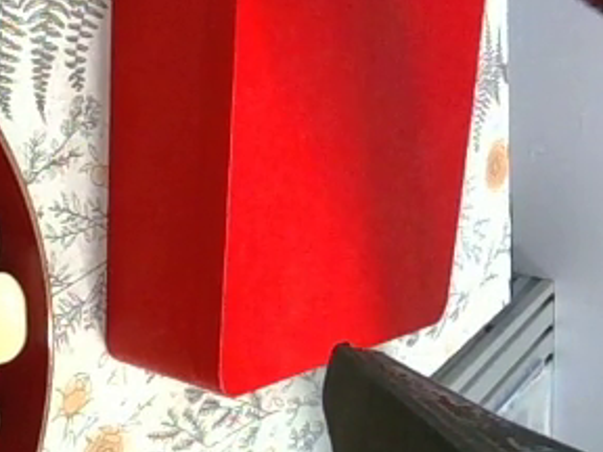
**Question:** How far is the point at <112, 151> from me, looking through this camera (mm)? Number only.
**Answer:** 387

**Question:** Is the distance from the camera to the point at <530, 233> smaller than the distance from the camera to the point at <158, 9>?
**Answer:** No.

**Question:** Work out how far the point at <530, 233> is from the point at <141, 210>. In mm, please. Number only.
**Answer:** 547

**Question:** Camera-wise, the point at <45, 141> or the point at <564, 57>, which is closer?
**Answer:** point at <45, 141>

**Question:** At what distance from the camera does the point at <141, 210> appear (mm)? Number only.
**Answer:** 381

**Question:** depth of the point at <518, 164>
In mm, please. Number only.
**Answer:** 840

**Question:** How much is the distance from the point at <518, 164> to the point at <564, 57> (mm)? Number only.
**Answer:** 101

